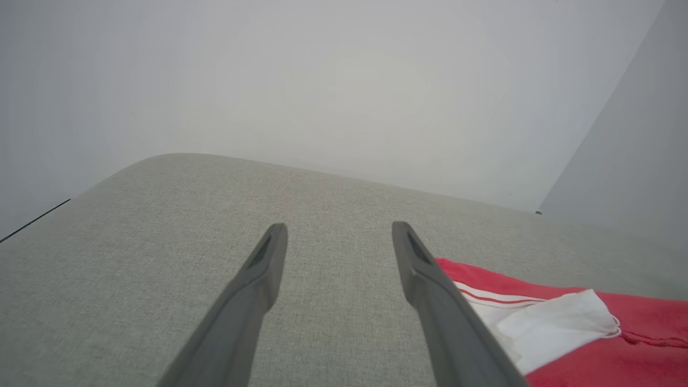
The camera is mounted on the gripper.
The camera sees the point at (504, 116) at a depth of 0.61m.
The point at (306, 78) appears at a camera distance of 0.58m.
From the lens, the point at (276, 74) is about 0.58m away.
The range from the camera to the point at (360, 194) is 0.41m.
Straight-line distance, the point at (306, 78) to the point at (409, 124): 0.26m.
